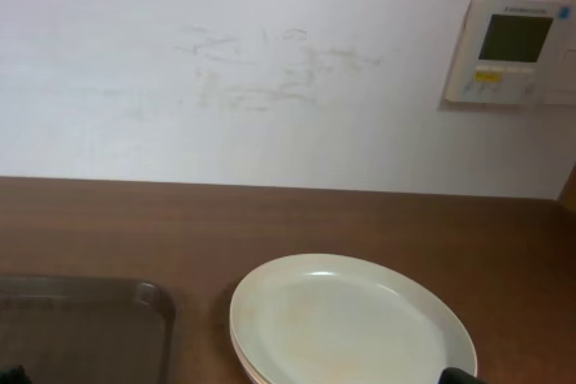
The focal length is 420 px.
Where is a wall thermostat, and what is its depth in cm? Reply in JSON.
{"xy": [528, 48], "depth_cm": 54.6}
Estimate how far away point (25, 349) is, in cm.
32.1
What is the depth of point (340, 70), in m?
0.56
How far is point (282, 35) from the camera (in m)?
0.53
